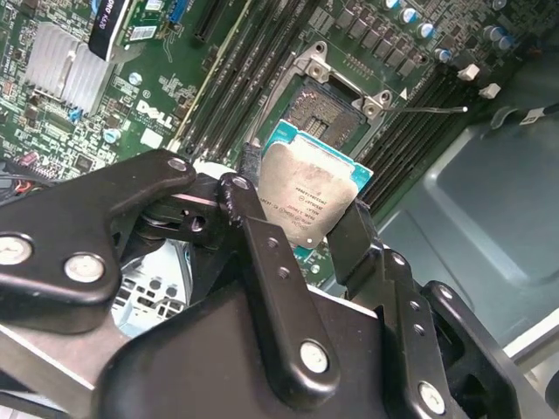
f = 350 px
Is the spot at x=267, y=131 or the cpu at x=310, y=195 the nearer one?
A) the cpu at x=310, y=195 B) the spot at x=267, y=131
A
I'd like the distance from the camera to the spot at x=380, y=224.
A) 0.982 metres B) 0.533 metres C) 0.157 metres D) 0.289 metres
D
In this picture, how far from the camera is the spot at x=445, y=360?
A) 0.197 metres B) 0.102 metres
B
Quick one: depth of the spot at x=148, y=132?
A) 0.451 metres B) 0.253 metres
B
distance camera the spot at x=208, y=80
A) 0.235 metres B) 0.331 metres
A
